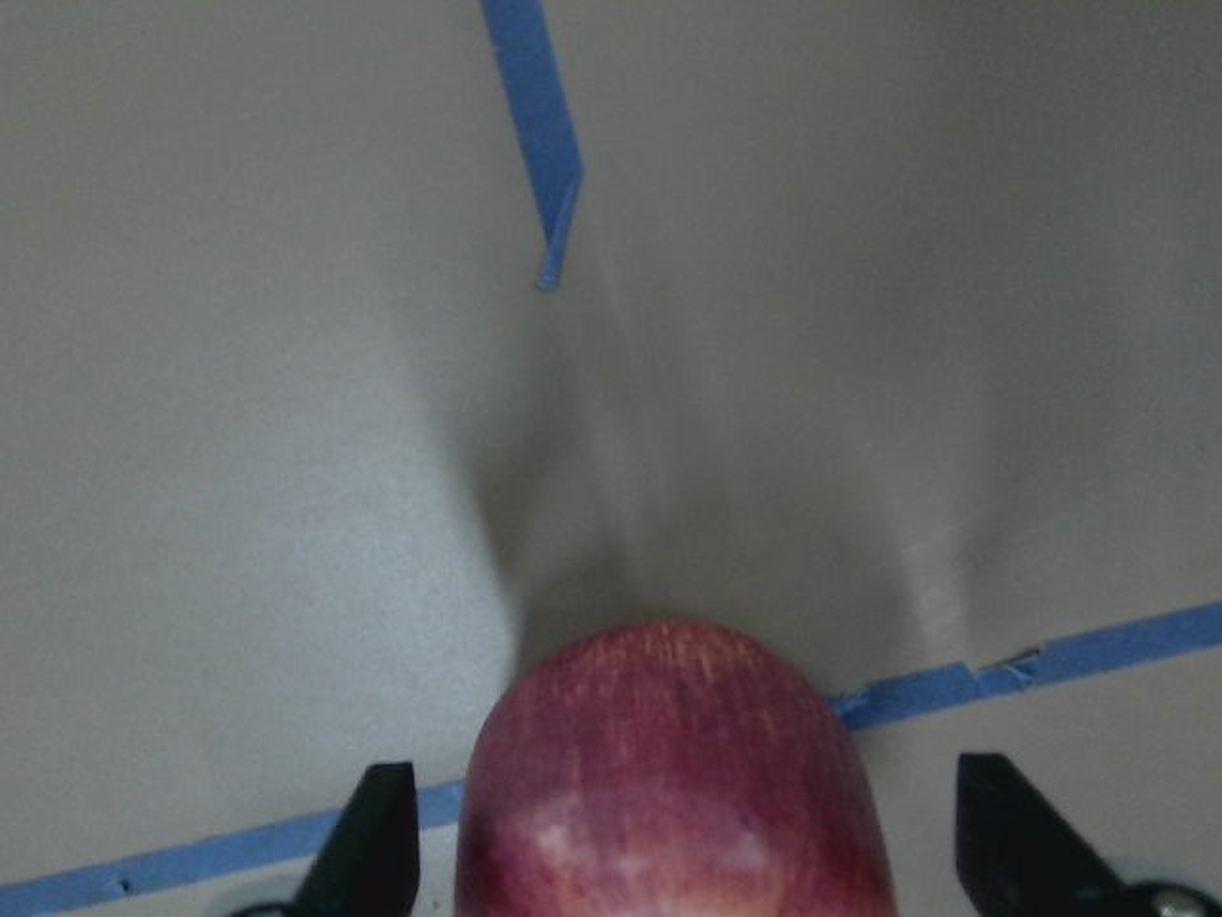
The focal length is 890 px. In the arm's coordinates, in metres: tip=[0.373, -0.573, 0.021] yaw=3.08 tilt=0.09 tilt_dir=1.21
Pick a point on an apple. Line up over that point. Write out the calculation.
Apple: at (673, 784)
Spot straight below the gripper: (676, 717)
Gap right in the picture ≈ -0.002 m
Gap up in the picture ≈ 0.018 m (measured in the arm's xy plane; from this camera angle, the point appears below the landing spot)
Picture right, in the arm's axes = (cos(yaw), sin(yaw)) = (cos(3.08), sin(3.08)) = (-0.998, 0.062)
Picture up, in the arm's axes = (-sin(yaw), cos(yaw)) = (-0.062, -0.998)
Move = gap right × picture right + gap up × picture up = -0.002 × (-0.998, 0.062) + 0.018 × (-0.062, -0.998) = (0.001, -0.018) m
New position = tip + move = (0.373, -0.573) + (0.001, -0.018) = (0.374, -0.591) m
Length of the move = √(0.001² + (-0.018)²) = 0.018 m
Lined up before the move (within 0.02 m)? 0.018 < 0.02, so yes
